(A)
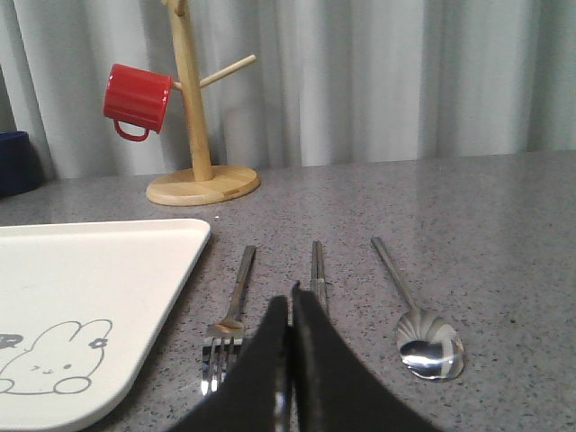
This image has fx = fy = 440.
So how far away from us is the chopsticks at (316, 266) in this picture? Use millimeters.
365 mm
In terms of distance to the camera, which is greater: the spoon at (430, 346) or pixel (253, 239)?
Pixel (253, 239)
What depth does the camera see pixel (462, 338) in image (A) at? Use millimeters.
272 mm
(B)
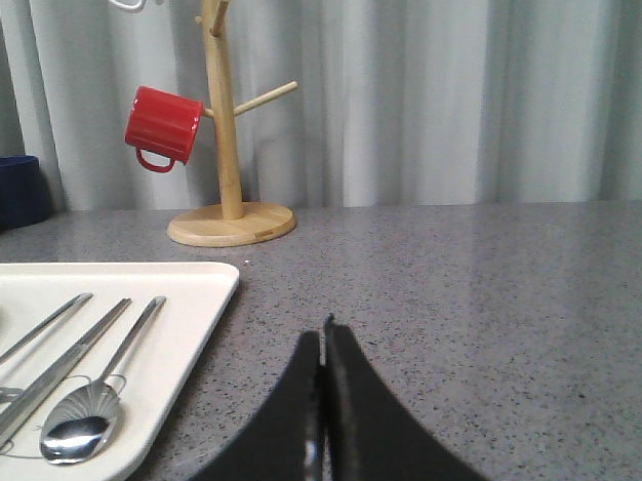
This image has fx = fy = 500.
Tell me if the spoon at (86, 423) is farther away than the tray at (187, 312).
No
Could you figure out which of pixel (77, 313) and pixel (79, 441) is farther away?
Pixel (77, 313)
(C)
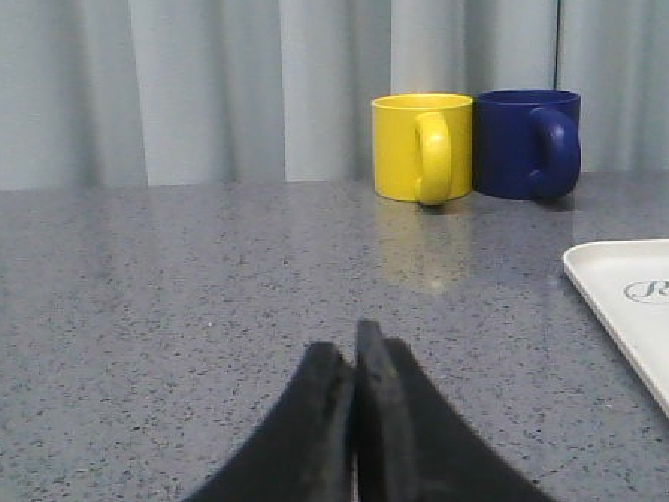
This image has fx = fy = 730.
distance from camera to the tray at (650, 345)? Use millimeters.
358 mm
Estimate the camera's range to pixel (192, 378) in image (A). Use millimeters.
253 mm
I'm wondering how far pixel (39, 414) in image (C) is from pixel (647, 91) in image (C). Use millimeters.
597 mm
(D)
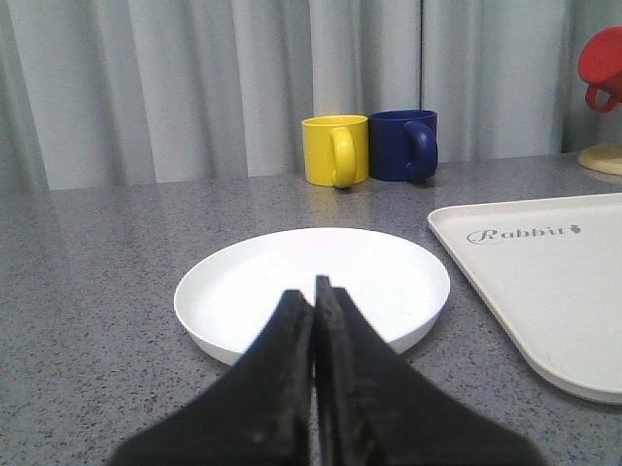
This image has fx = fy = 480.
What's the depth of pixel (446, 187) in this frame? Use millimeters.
585 mm
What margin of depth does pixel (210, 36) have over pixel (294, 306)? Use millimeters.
568 mm
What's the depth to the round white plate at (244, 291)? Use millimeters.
360 mm
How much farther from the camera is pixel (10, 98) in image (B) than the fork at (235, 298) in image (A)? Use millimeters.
365 mm
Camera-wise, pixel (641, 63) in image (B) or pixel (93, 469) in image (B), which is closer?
Pixel (93, 469) in image (B)
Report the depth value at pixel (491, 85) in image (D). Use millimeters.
684 mm
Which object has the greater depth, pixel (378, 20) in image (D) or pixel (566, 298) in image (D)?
Pixel (378, 20) in image (D)
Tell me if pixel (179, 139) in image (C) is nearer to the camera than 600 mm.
No
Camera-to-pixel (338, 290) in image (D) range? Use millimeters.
119 mm
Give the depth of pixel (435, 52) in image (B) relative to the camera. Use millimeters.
616 mm
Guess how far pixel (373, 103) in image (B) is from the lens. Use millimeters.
629 mm
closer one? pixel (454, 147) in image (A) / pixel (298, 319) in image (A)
Pixel (298, 319) in image (A)
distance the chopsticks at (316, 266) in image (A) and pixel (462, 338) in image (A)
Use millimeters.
128 mm
